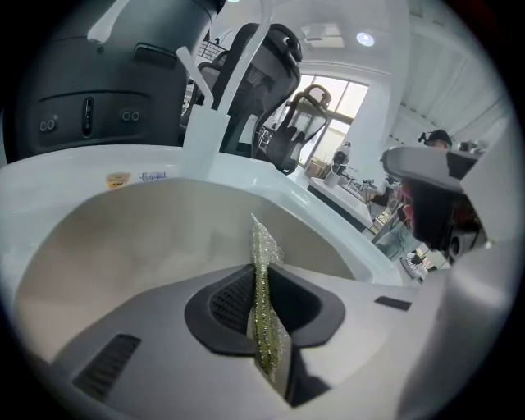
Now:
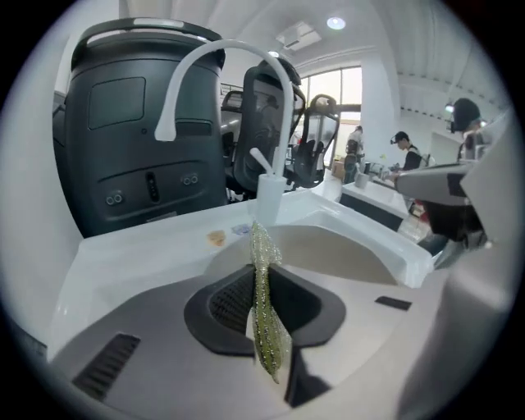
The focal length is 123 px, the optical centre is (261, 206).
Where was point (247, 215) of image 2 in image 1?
[170, 163]
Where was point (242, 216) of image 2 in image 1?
[163, 164]
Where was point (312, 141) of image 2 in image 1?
[294, 128]
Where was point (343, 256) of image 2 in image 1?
[288, 248]
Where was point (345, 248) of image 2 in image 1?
[294, 238]
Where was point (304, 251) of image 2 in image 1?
[234, 229]
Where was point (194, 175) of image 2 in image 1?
[137, 112]
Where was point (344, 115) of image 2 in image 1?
[335, 123]
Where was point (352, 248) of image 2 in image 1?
[304, 238]
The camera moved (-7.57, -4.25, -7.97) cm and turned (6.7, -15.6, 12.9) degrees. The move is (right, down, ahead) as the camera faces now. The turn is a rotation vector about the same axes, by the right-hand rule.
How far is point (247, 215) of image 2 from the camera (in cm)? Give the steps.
Same point in image 1: (170, 163)
Lens distortion: too large to triangulate
Depth by eye ≈ 30.5 cm
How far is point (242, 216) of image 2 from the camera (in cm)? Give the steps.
Same point in image 1: (163, 164)
Lens distortion: too large to triangulate
Depth by eye ≈ 29.9 cm
